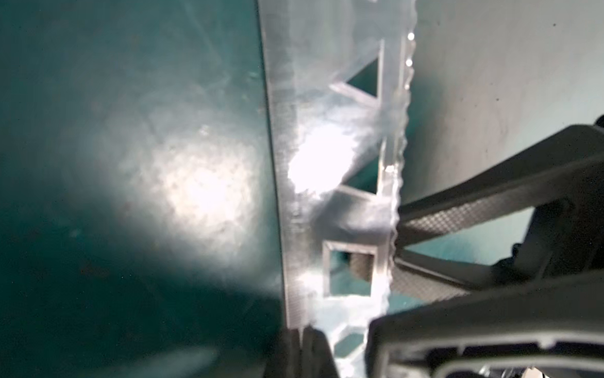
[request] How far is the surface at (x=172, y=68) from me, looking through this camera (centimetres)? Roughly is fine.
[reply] Approx. 5 cm
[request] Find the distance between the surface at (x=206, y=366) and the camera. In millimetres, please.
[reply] Approx. 83 mm
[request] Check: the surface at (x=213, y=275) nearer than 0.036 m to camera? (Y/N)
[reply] N
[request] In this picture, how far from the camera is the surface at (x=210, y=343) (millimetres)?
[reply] Approx. 81 mm
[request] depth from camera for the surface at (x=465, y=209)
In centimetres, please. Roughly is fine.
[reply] Approx. 10 cm
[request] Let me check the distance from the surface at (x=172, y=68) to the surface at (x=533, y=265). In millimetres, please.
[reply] Approx. 116 mm
